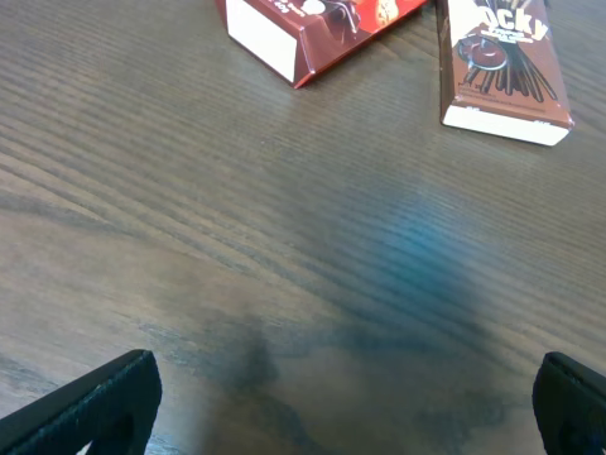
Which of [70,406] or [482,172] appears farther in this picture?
[482,172]

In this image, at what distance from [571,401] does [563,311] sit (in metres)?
0.148

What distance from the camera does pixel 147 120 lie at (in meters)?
0.225

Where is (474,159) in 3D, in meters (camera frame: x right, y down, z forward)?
(0.104, -0.041, 0.238)

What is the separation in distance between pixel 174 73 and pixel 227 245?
11.4 centimetres

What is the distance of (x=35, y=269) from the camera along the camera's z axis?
184 millimetres

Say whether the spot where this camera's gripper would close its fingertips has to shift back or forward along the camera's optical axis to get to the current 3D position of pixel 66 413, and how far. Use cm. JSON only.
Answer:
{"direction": "back", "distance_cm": 2.5}

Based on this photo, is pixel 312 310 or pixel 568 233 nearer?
pixel 312 310

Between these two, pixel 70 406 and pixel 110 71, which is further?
pixel 110 71

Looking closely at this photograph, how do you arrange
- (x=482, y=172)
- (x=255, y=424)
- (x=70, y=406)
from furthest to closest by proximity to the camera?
(x=482, y=172) > (x=255, y=424) > (x=70, y=406)

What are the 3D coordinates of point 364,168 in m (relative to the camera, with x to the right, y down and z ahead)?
(0.035, -0.033, 0.226)

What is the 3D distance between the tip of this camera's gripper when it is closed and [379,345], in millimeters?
93

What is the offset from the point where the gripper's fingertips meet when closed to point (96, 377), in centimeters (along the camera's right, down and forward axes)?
(-4.8, -0.5, -1.3)

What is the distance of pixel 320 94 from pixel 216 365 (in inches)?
6.45

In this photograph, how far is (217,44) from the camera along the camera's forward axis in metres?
0.258

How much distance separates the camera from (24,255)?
186 mm

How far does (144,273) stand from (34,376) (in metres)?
0.053

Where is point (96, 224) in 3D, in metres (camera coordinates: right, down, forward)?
(-0.093, -0.001, 0.196)

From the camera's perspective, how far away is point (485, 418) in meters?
0.171

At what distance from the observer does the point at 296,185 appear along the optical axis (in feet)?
0.711

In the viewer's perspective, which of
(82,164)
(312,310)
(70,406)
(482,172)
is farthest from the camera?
(482,172)

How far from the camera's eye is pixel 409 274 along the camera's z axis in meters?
0.200

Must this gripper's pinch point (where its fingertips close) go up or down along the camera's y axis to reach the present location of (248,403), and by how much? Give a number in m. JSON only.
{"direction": "down", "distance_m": 0.037}

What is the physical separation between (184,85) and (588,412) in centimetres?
23.7

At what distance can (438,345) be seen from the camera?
0.605 ft

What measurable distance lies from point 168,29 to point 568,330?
284mm

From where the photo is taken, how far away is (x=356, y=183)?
0.726 feet
